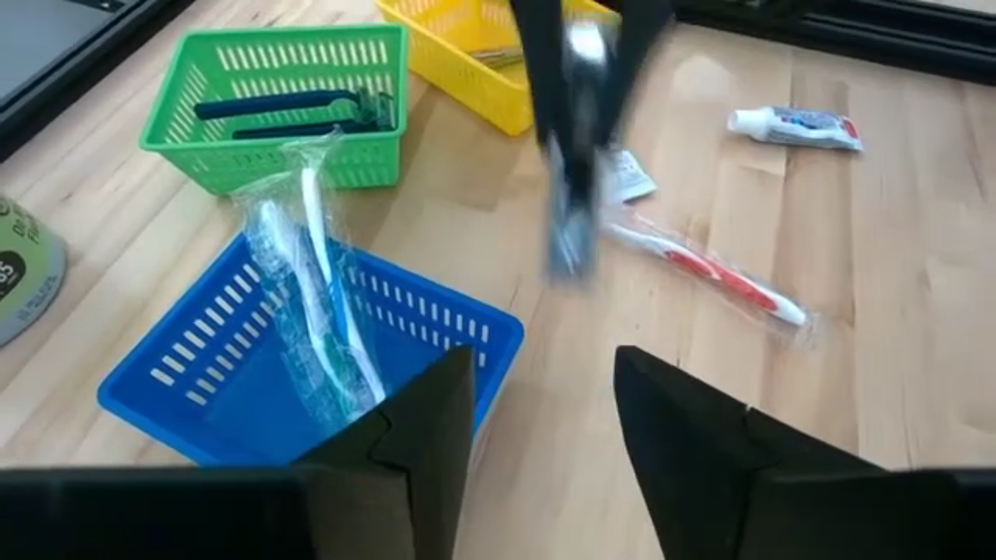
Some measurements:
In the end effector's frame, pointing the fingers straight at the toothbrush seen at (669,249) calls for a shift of 9.5 cm to the right and 3.2 cm down.
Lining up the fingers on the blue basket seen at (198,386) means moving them 16.3 cm to the left and 7.9 cm down.
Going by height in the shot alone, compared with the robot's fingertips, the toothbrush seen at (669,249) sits higher.
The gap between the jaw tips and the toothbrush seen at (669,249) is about 23.3 cm.
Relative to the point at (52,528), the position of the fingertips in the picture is higher.
